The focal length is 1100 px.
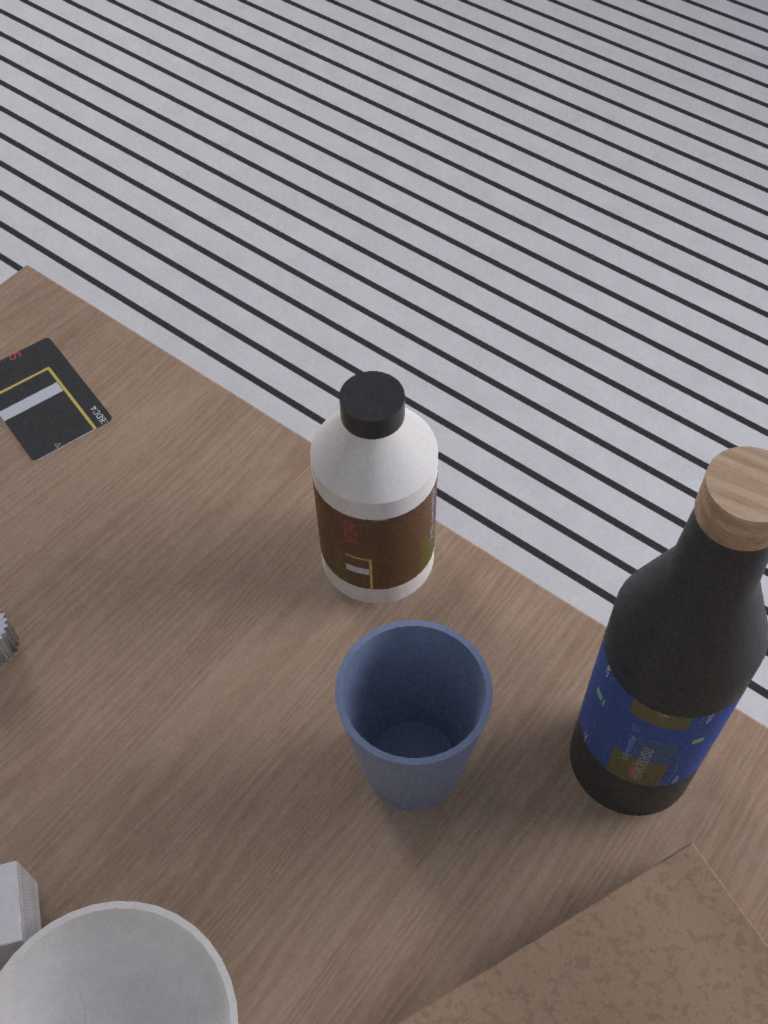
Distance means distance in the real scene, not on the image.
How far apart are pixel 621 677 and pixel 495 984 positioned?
14.2 cm

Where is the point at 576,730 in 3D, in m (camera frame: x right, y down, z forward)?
(0.092, 0.104, 0.524)

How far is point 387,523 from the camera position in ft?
1.741

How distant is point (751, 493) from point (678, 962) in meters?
0.226

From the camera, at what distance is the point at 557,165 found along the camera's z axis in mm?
1921

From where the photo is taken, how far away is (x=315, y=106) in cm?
202.6

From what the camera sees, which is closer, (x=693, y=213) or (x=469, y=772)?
(x=469, y=772)

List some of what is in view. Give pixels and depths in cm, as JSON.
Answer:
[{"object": "bottle", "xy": [679, 647], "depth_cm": 40.3}]

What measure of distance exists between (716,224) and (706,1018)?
1.598 metres

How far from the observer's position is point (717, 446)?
5.149 feet

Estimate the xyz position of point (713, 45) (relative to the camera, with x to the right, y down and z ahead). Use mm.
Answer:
(634, -898, 2114)

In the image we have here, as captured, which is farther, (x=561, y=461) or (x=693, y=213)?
(x=693, y=213)

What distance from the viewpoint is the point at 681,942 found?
0.467m

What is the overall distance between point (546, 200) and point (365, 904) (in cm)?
156.5

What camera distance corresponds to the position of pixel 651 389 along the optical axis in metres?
1.631

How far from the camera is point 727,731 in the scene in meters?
0.550

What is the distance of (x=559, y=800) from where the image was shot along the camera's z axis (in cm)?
53.1

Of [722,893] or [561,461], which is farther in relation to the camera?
[561,461]
